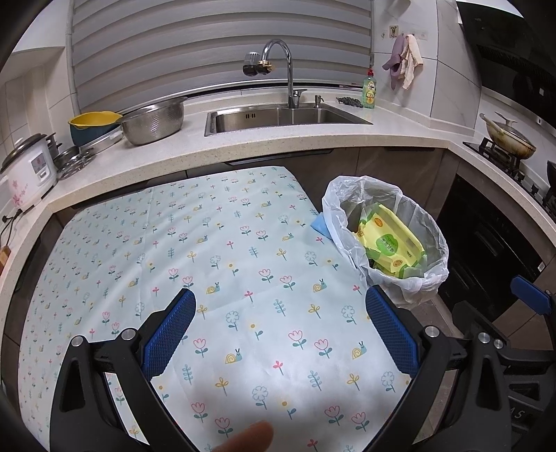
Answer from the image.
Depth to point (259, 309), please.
24.1 centimeters
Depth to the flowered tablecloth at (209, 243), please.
32.6 centimeters
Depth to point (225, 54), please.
75.2 centimeters
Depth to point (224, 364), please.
18.9 centimeters
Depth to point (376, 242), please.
39.0 centimeters
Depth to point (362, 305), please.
23.8 centimeters
